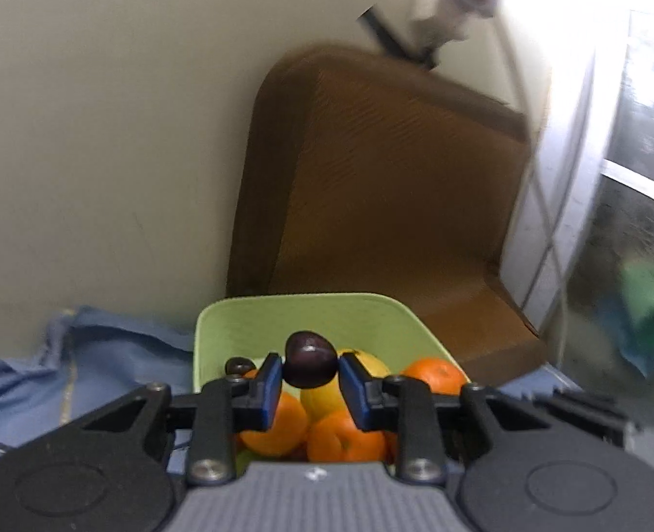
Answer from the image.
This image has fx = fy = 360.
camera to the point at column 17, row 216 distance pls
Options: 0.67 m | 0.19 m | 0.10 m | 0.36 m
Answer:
0.19 m
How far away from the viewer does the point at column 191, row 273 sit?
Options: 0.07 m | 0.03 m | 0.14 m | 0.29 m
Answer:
0.29 m
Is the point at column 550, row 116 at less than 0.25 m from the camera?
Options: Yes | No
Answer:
No
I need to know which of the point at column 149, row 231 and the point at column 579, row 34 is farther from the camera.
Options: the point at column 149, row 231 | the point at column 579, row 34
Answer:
the point at column 579, row 34
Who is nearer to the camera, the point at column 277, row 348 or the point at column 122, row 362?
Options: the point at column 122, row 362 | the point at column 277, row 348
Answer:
the point at column 122, row 362
